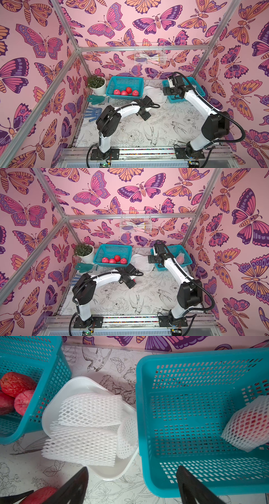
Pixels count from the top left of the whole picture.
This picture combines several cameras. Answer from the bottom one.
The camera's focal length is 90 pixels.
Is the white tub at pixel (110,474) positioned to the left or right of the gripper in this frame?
left

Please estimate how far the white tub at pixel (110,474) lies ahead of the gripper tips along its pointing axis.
Still 7.1 cm.

